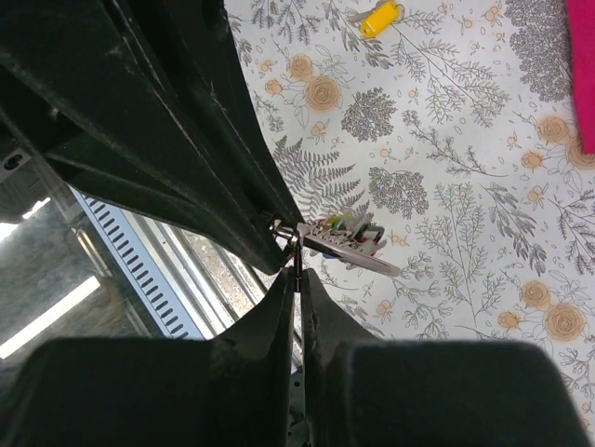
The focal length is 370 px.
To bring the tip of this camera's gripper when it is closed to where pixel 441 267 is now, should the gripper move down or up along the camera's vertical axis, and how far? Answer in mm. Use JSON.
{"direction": "down", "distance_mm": 25}

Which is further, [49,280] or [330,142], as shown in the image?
[49,280]

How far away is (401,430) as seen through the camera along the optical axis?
0.029 metres

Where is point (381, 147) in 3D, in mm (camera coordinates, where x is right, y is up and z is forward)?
(90, 89, 405)

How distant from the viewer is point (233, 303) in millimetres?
424

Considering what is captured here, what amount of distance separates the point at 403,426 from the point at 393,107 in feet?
1.361

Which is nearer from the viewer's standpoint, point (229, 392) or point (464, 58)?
point (229, 392)

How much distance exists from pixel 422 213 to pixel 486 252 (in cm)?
8.0

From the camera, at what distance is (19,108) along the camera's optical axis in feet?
0.285

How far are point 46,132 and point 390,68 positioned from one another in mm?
383

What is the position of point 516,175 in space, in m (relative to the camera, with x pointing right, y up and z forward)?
(0.232, 0.056, 0.388)

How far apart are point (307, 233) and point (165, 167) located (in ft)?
0.192

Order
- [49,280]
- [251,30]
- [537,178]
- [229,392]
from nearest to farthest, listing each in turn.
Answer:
[229,392], [537,178], [251,30], [49,280]

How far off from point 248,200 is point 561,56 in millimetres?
436

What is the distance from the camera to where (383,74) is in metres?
0.406

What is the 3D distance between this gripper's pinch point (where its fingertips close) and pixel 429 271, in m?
0.287

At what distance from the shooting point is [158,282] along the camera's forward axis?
43.4 cm

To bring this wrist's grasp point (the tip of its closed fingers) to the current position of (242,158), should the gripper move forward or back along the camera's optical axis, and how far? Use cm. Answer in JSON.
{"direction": "back", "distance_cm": 4.4}

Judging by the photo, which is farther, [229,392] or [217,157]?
[217,157]

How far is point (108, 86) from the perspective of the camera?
7.2 centimetres

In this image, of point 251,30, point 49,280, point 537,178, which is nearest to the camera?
point 537,178

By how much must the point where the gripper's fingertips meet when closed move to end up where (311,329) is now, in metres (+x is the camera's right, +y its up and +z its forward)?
(0.003, -0.005, -0.064)

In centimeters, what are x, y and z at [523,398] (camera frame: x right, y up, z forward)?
(1.9, -1.4, 3.1)

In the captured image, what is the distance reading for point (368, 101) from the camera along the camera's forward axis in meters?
0.408

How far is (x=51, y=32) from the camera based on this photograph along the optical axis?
6.1 cm

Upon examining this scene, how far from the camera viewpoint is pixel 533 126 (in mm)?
386

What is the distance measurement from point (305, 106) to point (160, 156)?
0.354 m
